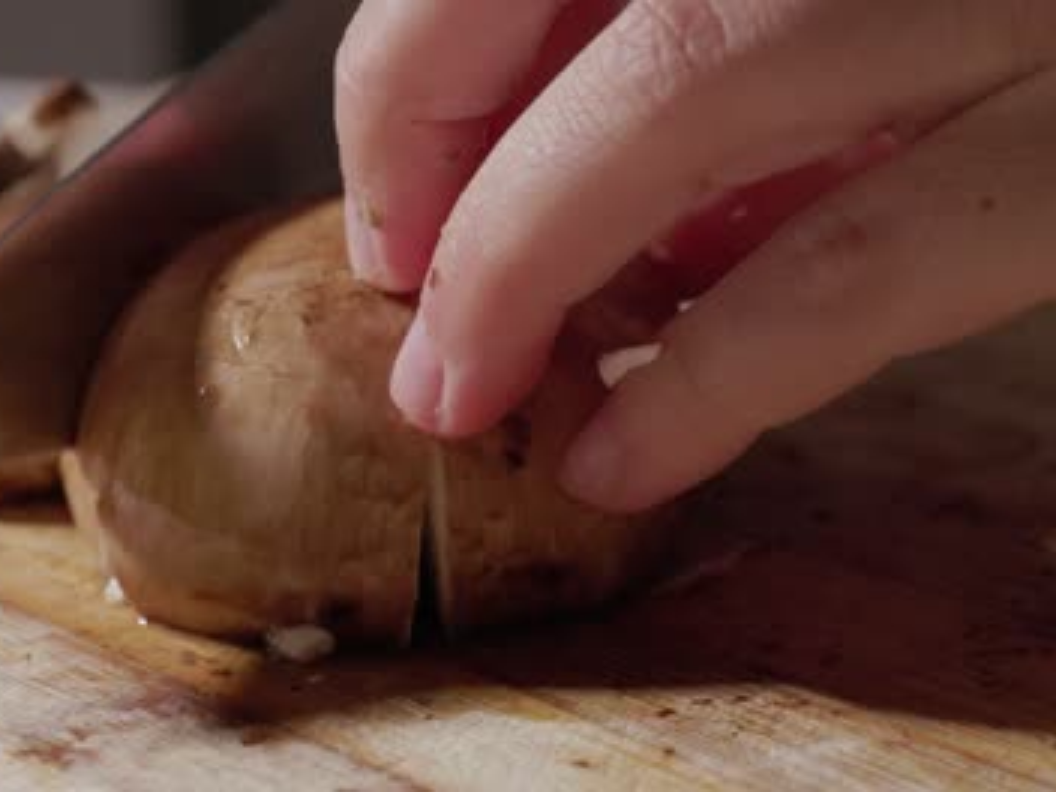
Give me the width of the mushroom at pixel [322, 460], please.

Approximately 53 mm

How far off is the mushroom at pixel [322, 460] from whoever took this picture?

Approximately 274 mm

